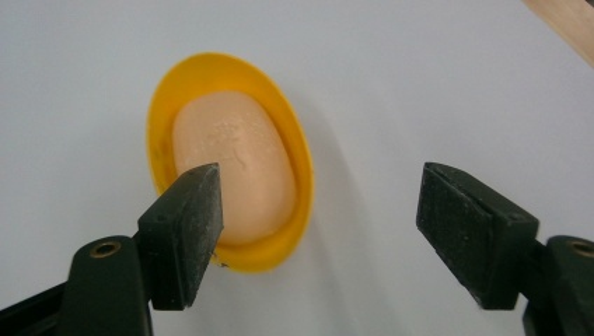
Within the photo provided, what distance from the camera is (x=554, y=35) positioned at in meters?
0.270

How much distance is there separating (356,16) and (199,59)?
0.569ft

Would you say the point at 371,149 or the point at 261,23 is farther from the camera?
the point at 261,23

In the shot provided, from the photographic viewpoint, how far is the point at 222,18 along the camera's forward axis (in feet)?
0.905

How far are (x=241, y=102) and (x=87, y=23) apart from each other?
0.676ft

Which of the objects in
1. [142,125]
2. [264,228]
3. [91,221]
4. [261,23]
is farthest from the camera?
[261,23]

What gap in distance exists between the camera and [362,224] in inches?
7.39

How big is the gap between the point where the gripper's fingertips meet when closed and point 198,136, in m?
0.080

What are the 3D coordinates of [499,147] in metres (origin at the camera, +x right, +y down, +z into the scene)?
(0.144, -0.014, 0.214)

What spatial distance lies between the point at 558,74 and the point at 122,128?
0.344 m

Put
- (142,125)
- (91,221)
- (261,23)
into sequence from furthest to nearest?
(261,23)
(142,125)
(91,221)

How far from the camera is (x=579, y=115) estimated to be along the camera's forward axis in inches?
9.00

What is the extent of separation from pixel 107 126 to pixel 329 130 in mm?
161

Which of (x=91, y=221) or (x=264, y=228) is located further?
(x=91, y=221)

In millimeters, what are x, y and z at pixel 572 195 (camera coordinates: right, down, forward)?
(181, 18, 198)

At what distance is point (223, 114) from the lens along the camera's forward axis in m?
0.164

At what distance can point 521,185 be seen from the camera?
201mm

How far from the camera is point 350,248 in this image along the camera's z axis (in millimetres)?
181

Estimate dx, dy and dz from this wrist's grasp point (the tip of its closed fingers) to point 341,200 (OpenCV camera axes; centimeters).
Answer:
(2.0, 1.5, 8.2)

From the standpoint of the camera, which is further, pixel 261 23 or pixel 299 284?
pixel 261 23

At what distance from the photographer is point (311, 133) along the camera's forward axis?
218 mm

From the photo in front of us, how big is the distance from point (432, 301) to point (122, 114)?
9.45 inches

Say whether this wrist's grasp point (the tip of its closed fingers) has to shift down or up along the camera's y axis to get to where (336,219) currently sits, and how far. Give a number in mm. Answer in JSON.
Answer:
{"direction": "down", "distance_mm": 25}

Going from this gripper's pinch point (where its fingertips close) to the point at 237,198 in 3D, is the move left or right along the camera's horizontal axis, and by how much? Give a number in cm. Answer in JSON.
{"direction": "left", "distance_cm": 3.8}

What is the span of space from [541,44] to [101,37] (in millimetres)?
383

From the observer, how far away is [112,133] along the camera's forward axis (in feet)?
0.708

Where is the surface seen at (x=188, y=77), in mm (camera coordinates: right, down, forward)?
(-61, -51, 171)
